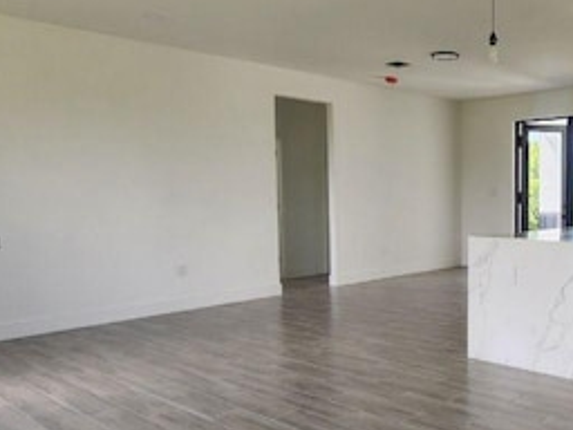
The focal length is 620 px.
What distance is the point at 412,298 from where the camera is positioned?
6.83 metres

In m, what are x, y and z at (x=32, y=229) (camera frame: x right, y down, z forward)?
(-2.06, 0.14, 5.99)

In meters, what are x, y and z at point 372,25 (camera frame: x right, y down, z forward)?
(0.77, -1.64, 5.48)

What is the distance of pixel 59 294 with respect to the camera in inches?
241

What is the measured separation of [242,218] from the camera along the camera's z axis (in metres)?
7.35

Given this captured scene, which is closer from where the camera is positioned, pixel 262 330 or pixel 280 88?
pixel 262 330

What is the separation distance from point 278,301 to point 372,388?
11.3ft

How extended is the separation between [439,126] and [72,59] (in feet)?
17.4

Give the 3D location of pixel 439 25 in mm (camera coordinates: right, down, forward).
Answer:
(1334, -1636, 5318)

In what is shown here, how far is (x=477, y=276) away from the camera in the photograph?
4180 millimetres

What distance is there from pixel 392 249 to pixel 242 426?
230 inches

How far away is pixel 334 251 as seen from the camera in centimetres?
816

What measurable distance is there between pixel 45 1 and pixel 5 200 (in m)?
1.65

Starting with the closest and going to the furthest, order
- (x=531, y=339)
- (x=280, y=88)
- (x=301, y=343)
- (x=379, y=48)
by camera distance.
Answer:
1. (x=531, y=339)
2. (x=301, y=343)
3. (x=379, y=48)
4. (x=280, y=88)

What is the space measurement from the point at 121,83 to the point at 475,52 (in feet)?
11.2

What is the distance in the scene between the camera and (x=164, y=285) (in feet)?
22.1

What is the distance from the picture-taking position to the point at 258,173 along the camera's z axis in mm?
7425

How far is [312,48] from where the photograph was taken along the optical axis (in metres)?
6.44

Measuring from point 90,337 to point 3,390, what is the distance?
146 centimetres

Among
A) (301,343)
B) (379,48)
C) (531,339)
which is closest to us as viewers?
(531,339)

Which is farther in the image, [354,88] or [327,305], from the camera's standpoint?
[354,88]

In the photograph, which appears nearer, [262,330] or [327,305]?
[262,330]

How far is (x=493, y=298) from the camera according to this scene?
4087 millimetres
